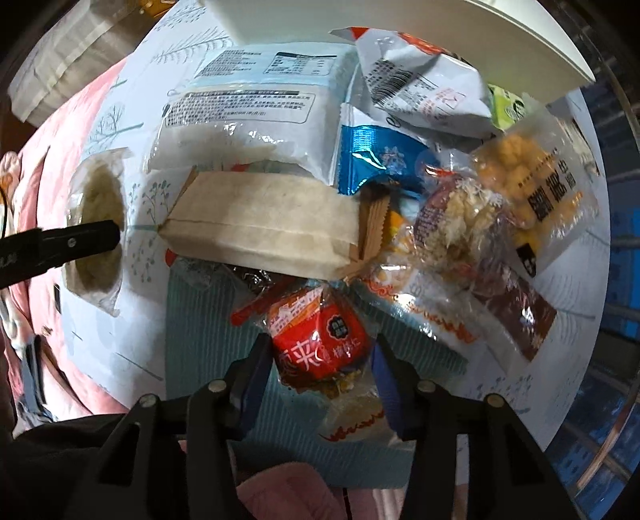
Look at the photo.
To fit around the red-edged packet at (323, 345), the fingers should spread four centimetres.
